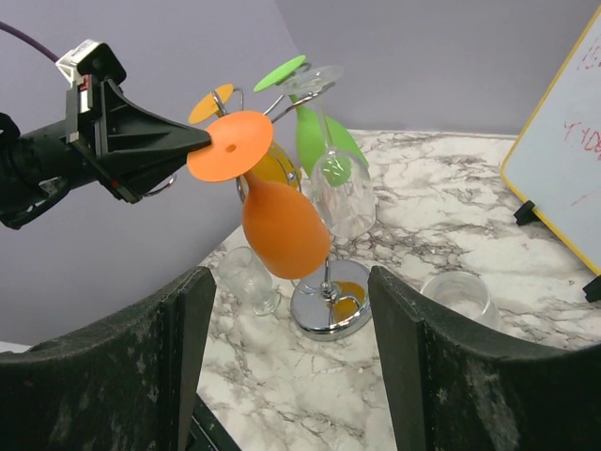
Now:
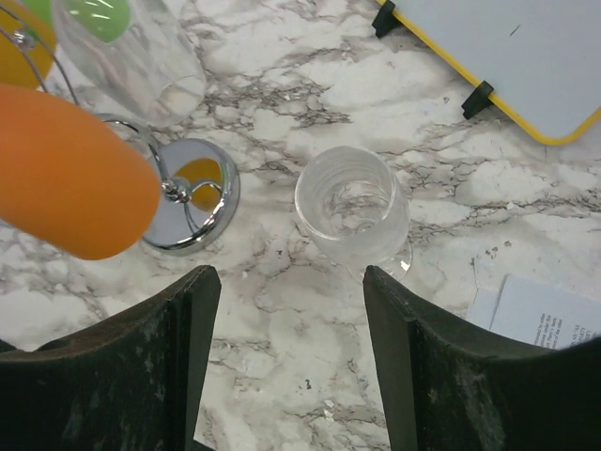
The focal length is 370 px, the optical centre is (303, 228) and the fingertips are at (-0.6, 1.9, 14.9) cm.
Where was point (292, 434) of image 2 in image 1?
out of view
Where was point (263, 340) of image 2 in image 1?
[359, 428]
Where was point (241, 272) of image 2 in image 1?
[359, 367]
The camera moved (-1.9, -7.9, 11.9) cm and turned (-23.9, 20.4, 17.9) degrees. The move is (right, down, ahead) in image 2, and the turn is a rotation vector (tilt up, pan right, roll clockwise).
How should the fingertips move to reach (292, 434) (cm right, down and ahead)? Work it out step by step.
Match in image 1: out of view, so can't triangulate
Estimated depth ≈ 34.9 cm
Right of the camera ≈ -1.0 cm
Down from the camera ≈ 19.7 cm
Offset = (right, down, depth) − fingertips = (-1.0, 19.7, 34.9) − (-0.6, 1.9, 14.9) = (-0.4, 17.8, 20.0) cm
Between the fingers? no
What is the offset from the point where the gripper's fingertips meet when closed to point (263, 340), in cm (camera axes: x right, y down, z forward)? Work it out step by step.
Match in image 1: (359, 428)
Lens distortion: small
Corrected for the turn = (359, 428) rotated by (23.9, -20.4, -17.9) degrees = (257, 254)
Parallax in y = 254 − 340 = -86 px
Pixels from centre = 254 − 228 = 26 px
Depth = (focal length × move down − pixels from centre × move ahead) / parallax = (370 × (-7.9) − 26 × 11.9) / (-86) = (-2923 − 309.4) / (-86) = -3232.4 / (-86) = 37.6 cm
Right of the camera = (x − centre x) × depth / focal length = (263 − 303) × 37.6 / 370 = -4.1 cm
Down from the camera = (y − centre y) × depth / focal length = (340 − 228) × 37.6 / 370 = 11.4 cm
Offset = (right, down, depth) − fingertips = (-4.1, 11.4, 37.6) − (-0.6, 1.9, 14.9) = (-3.5, 9.5, 22.7) cm
Between the fingers? no
